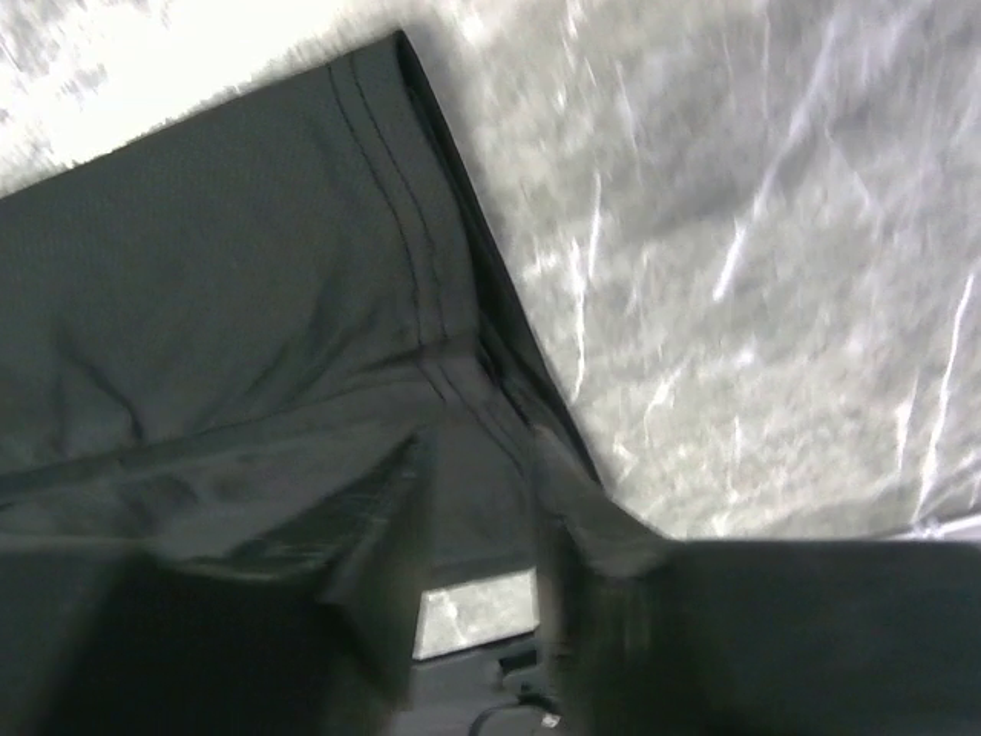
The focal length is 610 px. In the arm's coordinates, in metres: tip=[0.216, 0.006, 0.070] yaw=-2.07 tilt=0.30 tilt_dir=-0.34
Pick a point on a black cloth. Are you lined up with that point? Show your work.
Black cloth: pixel (264, 295)
Going straight down, the gripper lands at: (497, 319)
Gap right in the picture ≈ -0.077 m
Gap up in the picture ≈ 0.008 m
Picture right, in the arm's axes = (cos(yaw), sin(yaw)) = (cos(-2.07), sin(-2.07)) = (-0.479, -0.878)
Picture up, in the arm's axes = (-sin(yaw), cos(yaw)) = (0.878, -0.479)
Move = gap right × picture right + gap up × picture up = -0.077 × (-0.479, -0.878) + 0.008 × (0.878, -0.479) = (0.044, 0.064) m
Target = tip + move = (0.216, 0.006) + (0.044, 0.064) = (0.260, 0.070) m
Distance to move = √(0.044² + 0.064²) = 0.078 m
Lined up (within 0.02 m)? 0.078 ≥ 0.02, so no
